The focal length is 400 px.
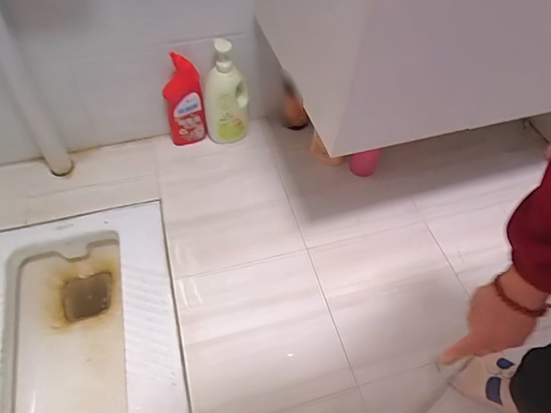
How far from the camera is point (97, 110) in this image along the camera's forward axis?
3.122ft

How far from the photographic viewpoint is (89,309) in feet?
3.152

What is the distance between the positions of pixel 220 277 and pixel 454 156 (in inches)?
27.60

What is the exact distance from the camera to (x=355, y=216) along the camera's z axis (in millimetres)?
970

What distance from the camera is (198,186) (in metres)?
1.022

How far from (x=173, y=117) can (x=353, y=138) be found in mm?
573

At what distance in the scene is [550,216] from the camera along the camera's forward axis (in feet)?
1.321

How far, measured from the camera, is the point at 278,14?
0.607 meters

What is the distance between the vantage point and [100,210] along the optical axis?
96.6 centimetres

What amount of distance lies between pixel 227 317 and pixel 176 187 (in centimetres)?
37.4

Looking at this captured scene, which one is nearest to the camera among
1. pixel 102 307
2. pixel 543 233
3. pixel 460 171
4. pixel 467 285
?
pixel 543 233

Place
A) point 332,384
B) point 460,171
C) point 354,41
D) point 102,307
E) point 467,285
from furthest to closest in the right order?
1. point 460,171
2. point 102,307
3. point 467,285
4. point 332,384
5. point 354,41

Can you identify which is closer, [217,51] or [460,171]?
[217,51]

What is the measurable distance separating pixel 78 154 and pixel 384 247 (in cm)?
79.5

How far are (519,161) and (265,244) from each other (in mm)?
750

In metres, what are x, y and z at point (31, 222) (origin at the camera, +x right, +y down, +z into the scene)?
(-0.582, 0.039, 0.949)

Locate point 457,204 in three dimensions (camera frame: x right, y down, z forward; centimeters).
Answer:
(45.5, -0.4, 99.2)

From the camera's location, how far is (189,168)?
1.049m

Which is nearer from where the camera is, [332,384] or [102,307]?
[332,384]

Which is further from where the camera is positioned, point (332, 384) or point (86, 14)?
point (86, 14)

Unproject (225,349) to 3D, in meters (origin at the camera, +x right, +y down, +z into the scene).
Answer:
(-0.097, 0.280, 0.777)

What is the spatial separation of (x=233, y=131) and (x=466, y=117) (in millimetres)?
588

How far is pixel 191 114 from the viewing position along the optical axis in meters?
1.027
